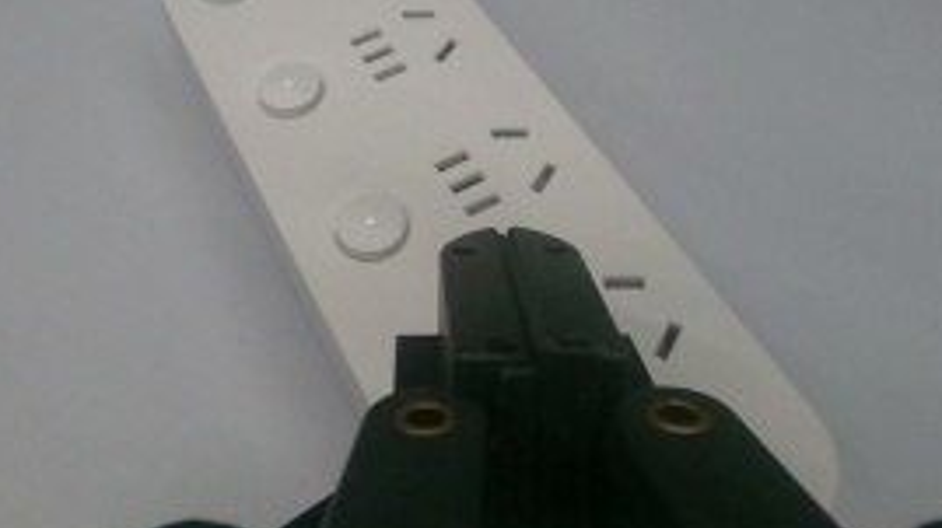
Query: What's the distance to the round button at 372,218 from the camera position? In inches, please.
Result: 6.1 inches
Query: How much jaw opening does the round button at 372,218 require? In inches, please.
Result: 0.6 inches
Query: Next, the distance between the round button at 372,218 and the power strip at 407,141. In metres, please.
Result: 0.022 metres
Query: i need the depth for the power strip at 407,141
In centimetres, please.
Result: 16.7 centimetres
